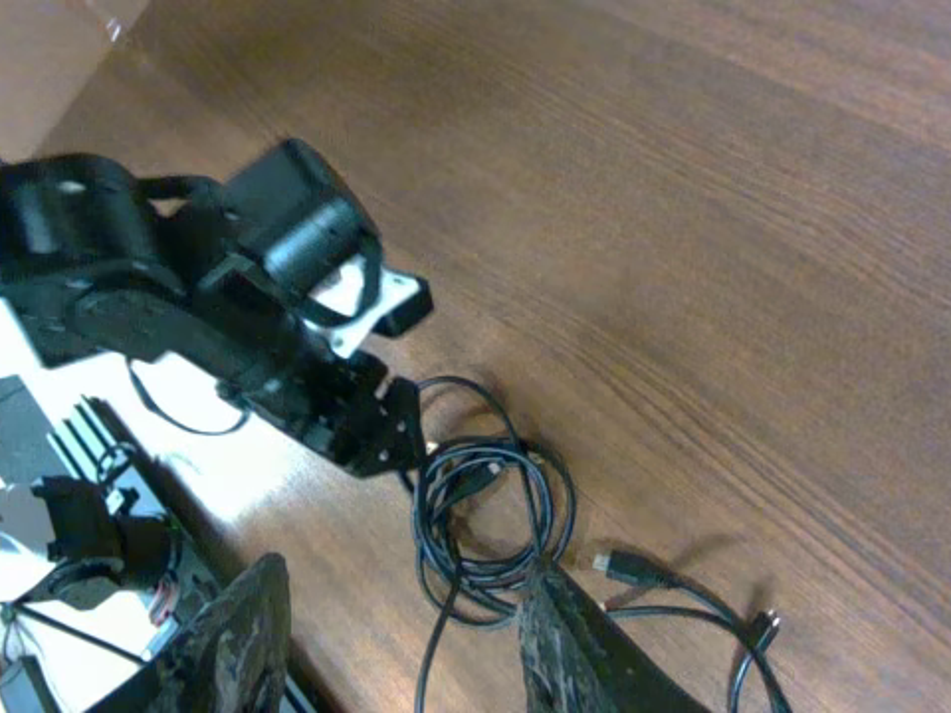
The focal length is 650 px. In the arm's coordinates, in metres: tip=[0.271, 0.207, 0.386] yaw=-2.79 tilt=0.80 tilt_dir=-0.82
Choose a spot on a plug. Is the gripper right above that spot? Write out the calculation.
Plug: at (633, 567)
Going straight down, the gripper lands at: (620, 560)
Offset right in the picture ≈ 0.008 m
Offset up in the picture ≈ -0.004 m
Picture right, in the arm's axes = (cos(yaw), sin(yaw)) = (cos(-2.79), sin(-2.79)) = (-0.939, -0.344)
Picture up, in the arm's axes = (-sin(yaw), cos(yaw)) = (0.344, -0.939)
Move = offset right × picture right + offset up × picture up = 0.008 × (-0.939, -0.344) + (-0.004) × (0.344, -0.939) = (-0.009, 0.001) m
New position = tip + move = (0.271, 0.207) + (-0.009, 0.001) = (0.262, 0.208) m
Distance to move = √((-0.009)² + 0.001²) = 0.009 m
Lined up (within 0.02 m)? 0.009 < 0.02, so yes
